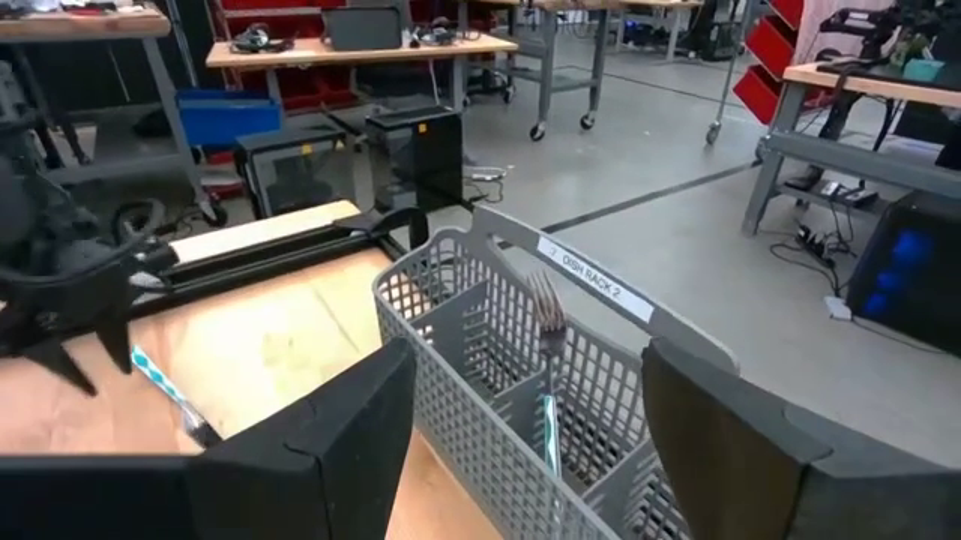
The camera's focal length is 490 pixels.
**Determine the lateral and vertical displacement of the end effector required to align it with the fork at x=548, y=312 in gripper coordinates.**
1.5 in to the right and 3.8 in down

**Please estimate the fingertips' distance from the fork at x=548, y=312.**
roughly 9.8 in

